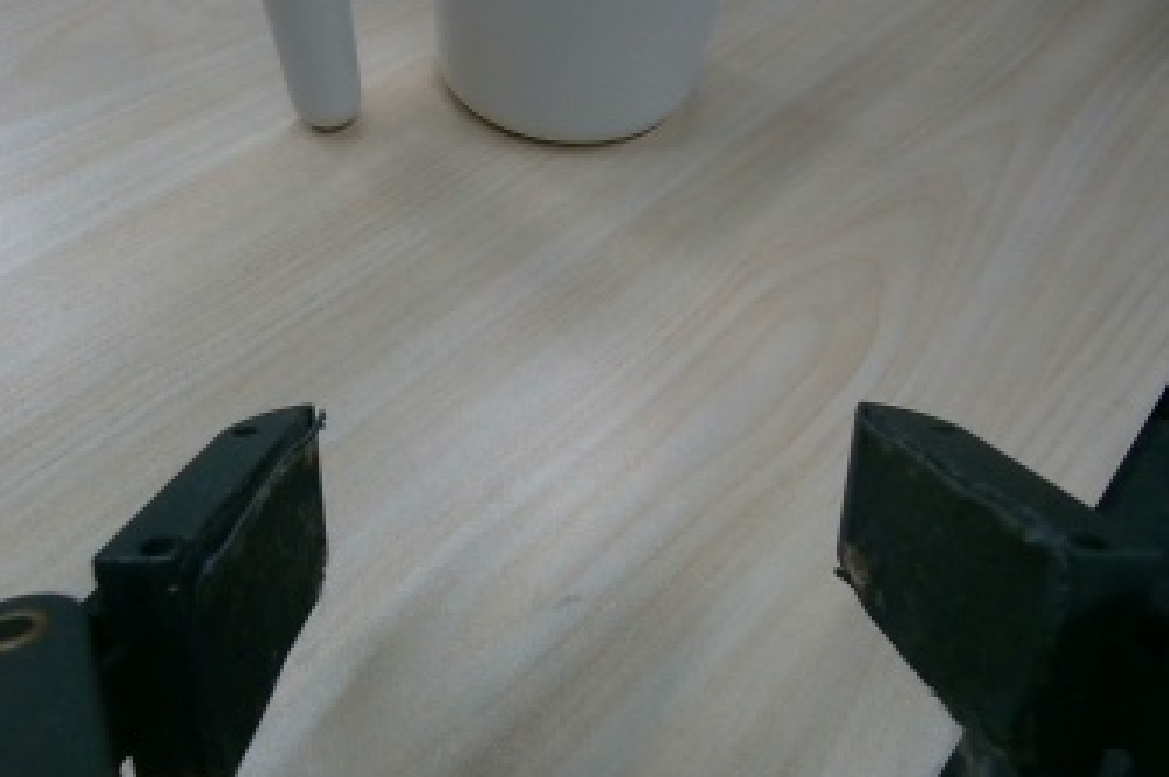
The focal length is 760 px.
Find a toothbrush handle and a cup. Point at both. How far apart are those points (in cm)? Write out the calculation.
Toothbrush handle: pixel (313, 43), depth ~ 16.9 cm
Cup: pixel (579, 57), depth ~ 17.2 cm
Gap across the image ~ 6.0 cm
Depth gap = 17.2 - 16.9 = 0.3 cm
Distance = sqrt(gap across the image**2 + depth gap**2) = sqrt(6.0**2 + 0.3**2) = 6.0 cm
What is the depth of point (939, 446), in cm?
8.2
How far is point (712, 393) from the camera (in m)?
0.152
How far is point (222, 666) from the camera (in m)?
0.069
